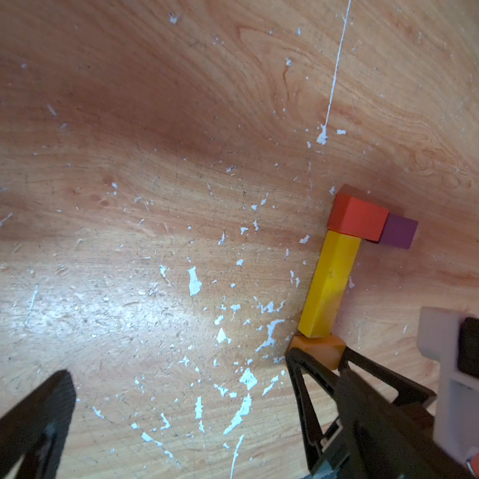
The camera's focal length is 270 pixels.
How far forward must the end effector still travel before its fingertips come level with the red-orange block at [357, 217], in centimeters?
14.3
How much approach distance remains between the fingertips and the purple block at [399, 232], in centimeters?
17.0
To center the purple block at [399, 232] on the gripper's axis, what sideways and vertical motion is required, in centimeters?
19.0 right / 2.9 down
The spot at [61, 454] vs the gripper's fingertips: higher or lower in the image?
lower
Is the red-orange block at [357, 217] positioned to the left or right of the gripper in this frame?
right
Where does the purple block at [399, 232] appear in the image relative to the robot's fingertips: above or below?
above
